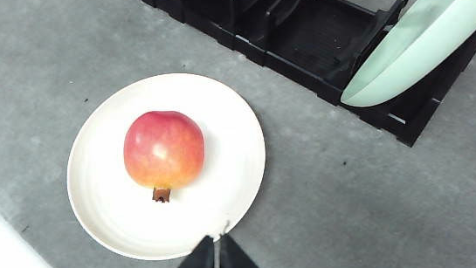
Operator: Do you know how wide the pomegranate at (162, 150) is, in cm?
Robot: 7.8 centimetres
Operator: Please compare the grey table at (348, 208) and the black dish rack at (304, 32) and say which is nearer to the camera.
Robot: the grey table
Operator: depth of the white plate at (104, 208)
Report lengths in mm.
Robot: 399 millimetres
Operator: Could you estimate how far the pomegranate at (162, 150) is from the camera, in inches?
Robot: 14.2 inches
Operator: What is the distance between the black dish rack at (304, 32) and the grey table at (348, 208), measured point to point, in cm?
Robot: 21.0 centimetres
